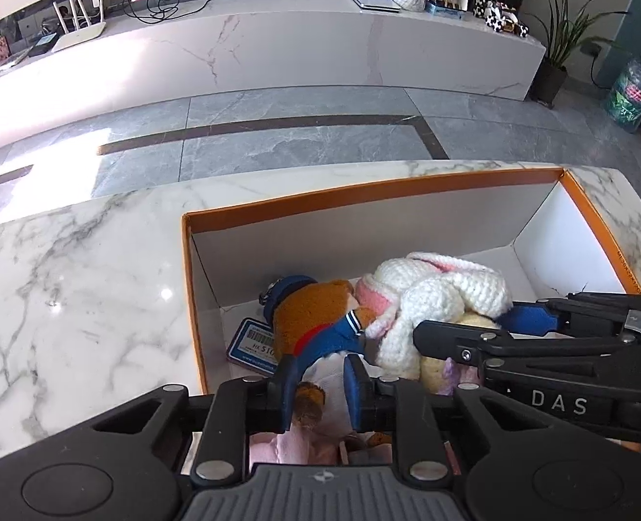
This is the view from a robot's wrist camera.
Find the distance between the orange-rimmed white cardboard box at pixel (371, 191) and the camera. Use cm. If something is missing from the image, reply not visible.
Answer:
21.9
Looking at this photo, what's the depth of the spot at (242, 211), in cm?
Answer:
20.2
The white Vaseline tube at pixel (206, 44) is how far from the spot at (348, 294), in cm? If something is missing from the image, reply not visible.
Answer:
not visible
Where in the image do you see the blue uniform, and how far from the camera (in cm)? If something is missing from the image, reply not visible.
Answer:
(316, 311), 22.2 centimeters
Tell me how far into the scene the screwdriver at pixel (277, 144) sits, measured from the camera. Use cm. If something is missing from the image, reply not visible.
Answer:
not visible
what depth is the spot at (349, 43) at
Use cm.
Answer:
110.2
